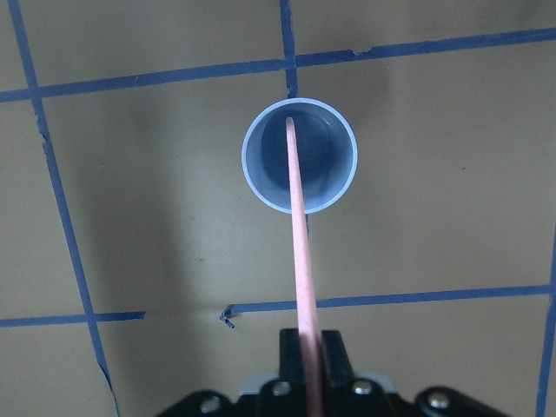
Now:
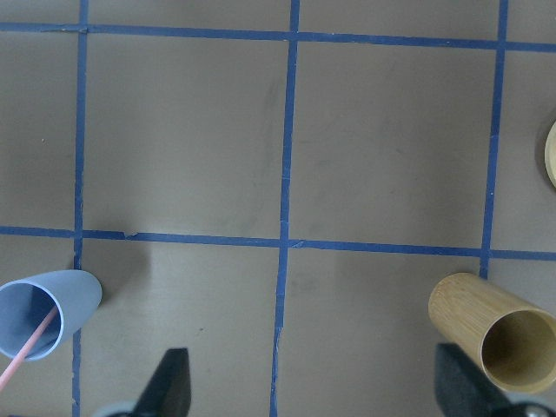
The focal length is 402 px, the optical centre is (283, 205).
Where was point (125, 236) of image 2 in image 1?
[355, 55]
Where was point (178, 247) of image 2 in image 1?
[429, 59]
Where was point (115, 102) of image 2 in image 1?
out of view
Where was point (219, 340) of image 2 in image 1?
[487, 177]
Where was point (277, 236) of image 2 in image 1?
out of view
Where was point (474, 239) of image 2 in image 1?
out of view
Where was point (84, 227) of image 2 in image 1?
[298, 51]
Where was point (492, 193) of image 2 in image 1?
out of view
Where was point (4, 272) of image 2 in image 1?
[200, 131]
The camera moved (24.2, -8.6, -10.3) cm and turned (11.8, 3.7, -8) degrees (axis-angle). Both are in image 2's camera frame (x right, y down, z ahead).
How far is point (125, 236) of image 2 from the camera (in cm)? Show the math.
In image 1: (355, 55)
Lens distortion: small
Without the rotation = (355, 55) rotated by (-11.8, -3.7, 8) degrees = (339, 153)
Shift in x = 339 - 125 = 214 px
Pixels from centre = 339 - 283 = 56 px
Depth = (focal length * move right - pixels from centre * move ahead) / shift = (402 * 24.2 - 56 * (-10.3)) / 214 = (9728.4 - (-576.8)) / 214 = 10305.2 / 214 = 48.2 cm
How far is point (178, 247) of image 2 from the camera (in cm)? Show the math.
In image 1: (429, 59)
Lens distortion: small
Without the rotation = (429, 59) rotated by (-11.8, -3.7, 8) degrees = (406, 167)
Shift in x = 406 - 178 = 228 px
Pixels from centre = 406 - 283 = 123 px
Depth = (focal length * move right - pixels from centre * move ahead) / shift = (402 * 24.2 - 123 * (-10.3)) / 228 = (9728.4 - (-1266.9)) / 228 = 10995.3 / 228 = 48.2 cm
